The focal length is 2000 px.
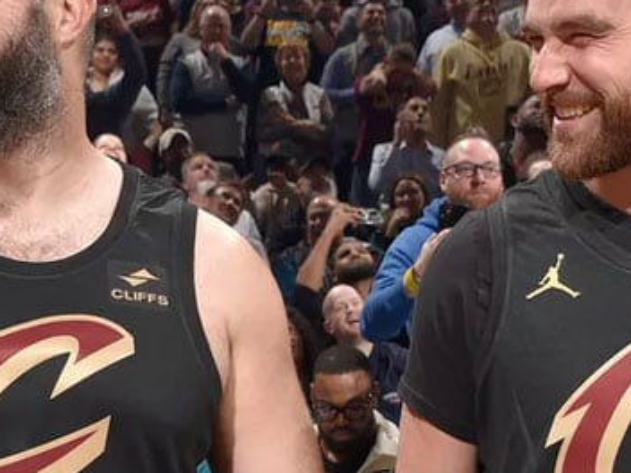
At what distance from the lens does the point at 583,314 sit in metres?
3.00

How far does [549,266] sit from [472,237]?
128mm

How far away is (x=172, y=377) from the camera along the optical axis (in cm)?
297

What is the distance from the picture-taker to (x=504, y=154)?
390 inches

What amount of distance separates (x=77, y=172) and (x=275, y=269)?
287 inches

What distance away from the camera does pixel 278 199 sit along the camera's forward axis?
10780mm

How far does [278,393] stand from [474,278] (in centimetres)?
35

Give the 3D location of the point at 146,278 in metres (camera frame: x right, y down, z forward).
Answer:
(-0.26, 0.06, 3.02)

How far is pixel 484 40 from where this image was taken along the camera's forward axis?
11947 millimetres

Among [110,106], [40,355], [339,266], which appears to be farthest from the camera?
[110,106]

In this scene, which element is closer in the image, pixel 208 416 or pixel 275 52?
pixel 208 416

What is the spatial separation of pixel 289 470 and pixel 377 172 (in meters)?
8.27

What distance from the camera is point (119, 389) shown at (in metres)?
2.93

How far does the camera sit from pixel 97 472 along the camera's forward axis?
290 cm

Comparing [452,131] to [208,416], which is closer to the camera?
[208,416]

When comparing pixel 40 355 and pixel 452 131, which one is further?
pixel 452 131

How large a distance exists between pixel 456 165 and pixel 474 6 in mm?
4984

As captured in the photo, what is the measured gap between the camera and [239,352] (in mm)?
3039

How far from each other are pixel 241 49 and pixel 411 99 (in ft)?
4.63

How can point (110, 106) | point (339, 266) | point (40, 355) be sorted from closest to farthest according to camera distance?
point (40, 355)
point (339, 266)
point (110, 106)

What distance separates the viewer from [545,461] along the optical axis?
295 cm

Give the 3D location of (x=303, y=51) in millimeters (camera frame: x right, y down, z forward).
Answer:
(-72, -1151, 12403)

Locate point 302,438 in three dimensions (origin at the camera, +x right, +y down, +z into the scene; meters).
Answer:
(-0.02, 0.31, 3.09)
